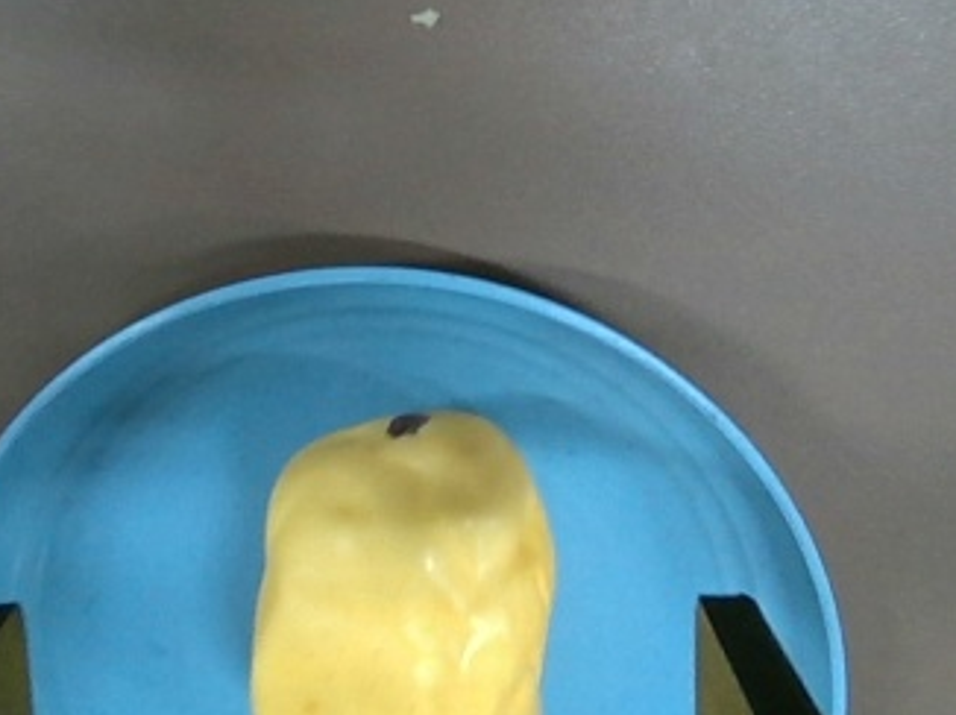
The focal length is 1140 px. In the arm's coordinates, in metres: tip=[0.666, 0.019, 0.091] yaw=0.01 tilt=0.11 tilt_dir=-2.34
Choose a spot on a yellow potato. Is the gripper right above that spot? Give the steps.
Yellow potato: at (406, 628)
Spot straight below the gripper: (406, 443)
Offset right in the image ≈ 0.001 m
Offset up in the image ≈ -0.028 m
Image right, in the arm's axes = (cos(yaw), sin(yaw)) = (cos(0.01), sin(0.01)) = (1.000, 0.010)
Image up, in the arm's axes = (-sin(yaw), cos(yaw)) = (-0.010, 1.000)
Move = offset right * image right + offset up * image up = 0.001 * (1.000, 0.010) + (-0.028) * (-0.010, 1.000) = (0.001, -0.028) m
Target = tip + move = (0.666, 0.019) + (0.001, -0.028) = (0.667, -0.009) m
Distance to move = sqrt(0.001^2 + (-0.028)^2) = 0.028 m
Lined up (within 0.02 m)? 0.028 >= 0.02, so no
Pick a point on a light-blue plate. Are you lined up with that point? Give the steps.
Light-blue plate: at (112, 502)
Spot straight below the gripper: (406, 443)
Offset right in the image ≈ -0.070 m
Offset up in the image ≈ -0.024 m
Image right, in the arm's axes = (cos(yaw), sin(yaw)) = (cos(0.01), sin(0.01)) = (1.000, 0.010)
Image up, in the arm's axes = (-sin(yaw), cos(yaw)) = (-0.010, 1.000)
Move = offset right * image right + offset up * image up = -0.070 * (1.000, 0.010) + (-0.024) * (-0.010, 1.000) = (-0.070, -0.025) m
Target = tip + move = (0.666, 0.019) + (-0.070, -0.025) = (0.596, -0.006) m
Distance to move = sqrt((-0.070)^2 + (-0.025)^2) = 0.074 m
Lined up (within 0.02 m)? 0.074 >= 0.02, so no
